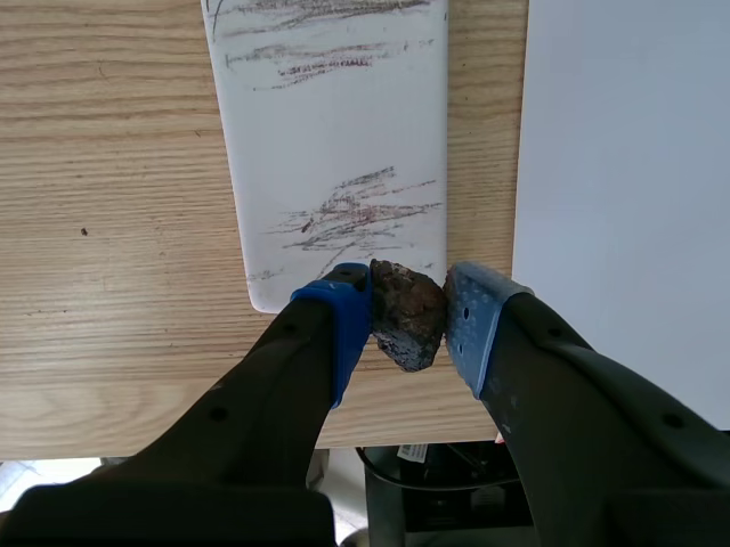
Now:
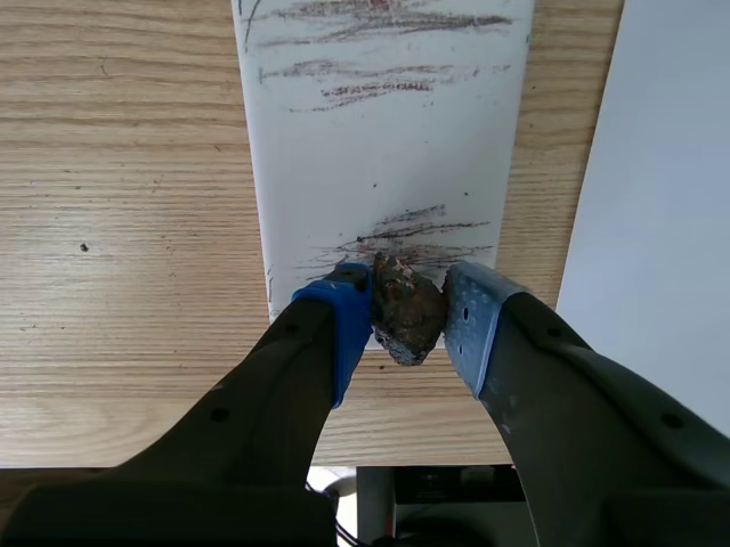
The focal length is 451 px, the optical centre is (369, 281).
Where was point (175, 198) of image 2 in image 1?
[162, 182]
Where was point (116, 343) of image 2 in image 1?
[113, 325]
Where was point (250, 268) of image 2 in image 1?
[231, 244]
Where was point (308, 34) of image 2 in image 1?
[264, 24]
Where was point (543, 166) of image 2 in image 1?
[482, 135]
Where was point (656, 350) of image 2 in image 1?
[616, 310]
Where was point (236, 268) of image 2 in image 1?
[218, 245]
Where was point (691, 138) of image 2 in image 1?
[610, 102]
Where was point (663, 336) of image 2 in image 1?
[620, 295]
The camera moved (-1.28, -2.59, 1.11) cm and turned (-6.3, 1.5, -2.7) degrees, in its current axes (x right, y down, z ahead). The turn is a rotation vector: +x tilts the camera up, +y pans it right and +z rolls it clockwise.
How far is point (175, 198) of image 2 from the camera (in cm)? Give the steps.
Same point in image 1: (162, 182)
Lens distortion: small
Without the rotation = (162, 182) rotated by (6.3, -1.5, 2.7) degrees = (147, 116)
Disparity in y = 116 - 198 = -82 px
Pixels from centre = 116 - 281 = -165 px
Depth = (focal length * move down - pixels from centre * move ahead) / disparity = (451 * (-2.59) - (-165) * 1.11) / (-82) = (-1168.09 - (-183.15)) / (-82) = -984.94 / (-82) = 12.0 cm
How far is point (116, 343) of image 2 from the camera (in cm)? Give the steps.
Same point in image 1: (113, 325)
Lens distortion: small
Without the rotation = (113, 325) rotated by (6.3, -1.5, 2.7) degrees = (97, 263)
Disparity in y = 263 - 343 = -80 px
Pixels from centre = 263 - 281 = -18 px
Depth = (focal length * move down - pixels from centre * move ahead) / disparity = (451 * (-2.59) - (-18) * 1.11) / (-80) = (-1168.09 - (-19.98)) / (-80) = -1148.11 / (-80) = 14.4 cm
